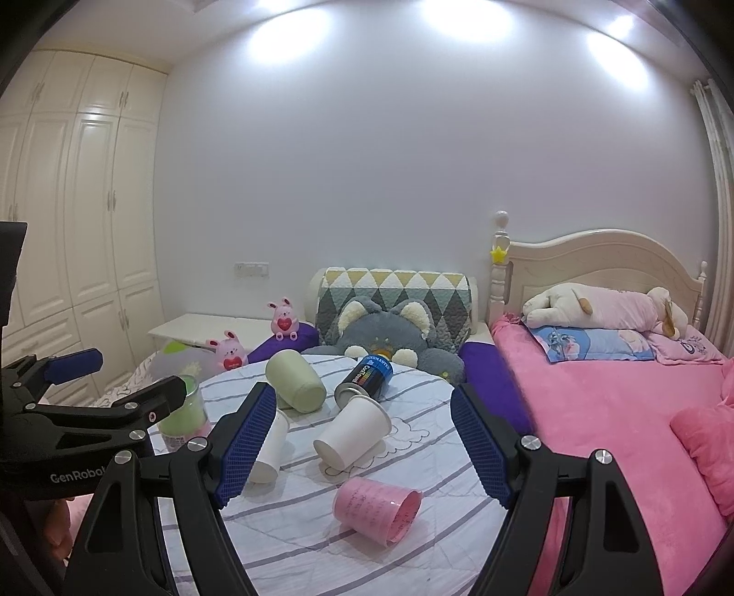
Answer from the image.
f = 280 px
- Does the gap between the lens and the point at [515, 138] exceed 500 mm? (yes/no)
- Yes
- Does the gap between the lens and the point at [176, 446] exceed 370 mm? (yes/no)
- No
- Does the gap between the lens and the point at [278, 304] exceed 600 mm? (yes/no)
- Yes
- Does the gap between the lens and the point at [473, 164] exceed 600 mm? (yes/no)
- Yes
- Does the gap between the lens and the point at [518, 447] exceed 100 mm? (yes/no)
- No
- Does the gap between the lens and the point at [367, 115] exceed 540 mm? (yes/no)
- Yes
